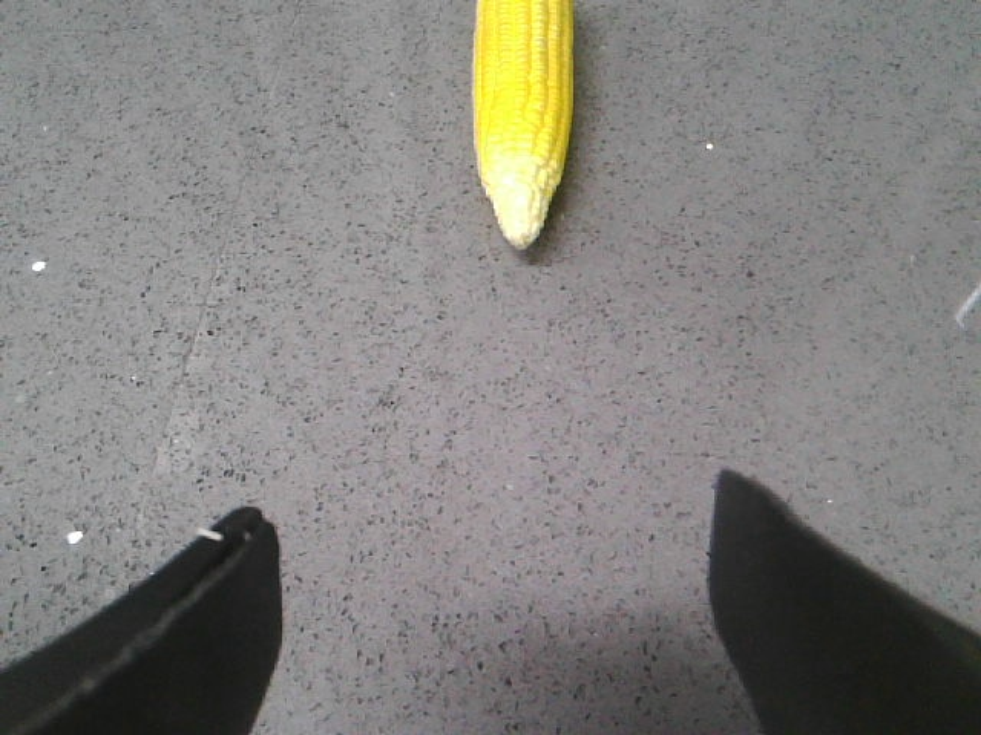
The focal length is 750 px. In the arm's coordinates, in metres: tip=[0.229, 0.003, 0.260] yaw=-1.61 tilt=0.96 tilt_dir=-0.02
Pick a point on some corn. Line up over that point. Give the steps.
Corn: at (523, 39)
Going straight down, the gripper lands at: (518, 719)
Error right in the picture: about 0.011 m
Error up in the picture: about 0.279 m
Picture right, in the arm's axes = (cos(yaw), sin(yaw)) = (cos(-1.61), sin(-1.61)) = (-0.039, -0.999)
Picture up, in the arm's axes = (-sin(yaw), cos(yaw)) = (0.999, -0.039)
Move = error right * picture right + error up * picture up = 0.011 * (-0.039, -0.999) + 0.279 * (0.999, -0.039) = (0.278, -0.022) m
Target = tip + move = (0.229, 0.003) + (0.278, -0.022) = (0.507, -0.019) m
Distance to move = sqrt(0.278^2 + (-0.022)^2) = 0.279 m
Already lined up (within 0.02 m)? 0.279 >= 0.02, so no
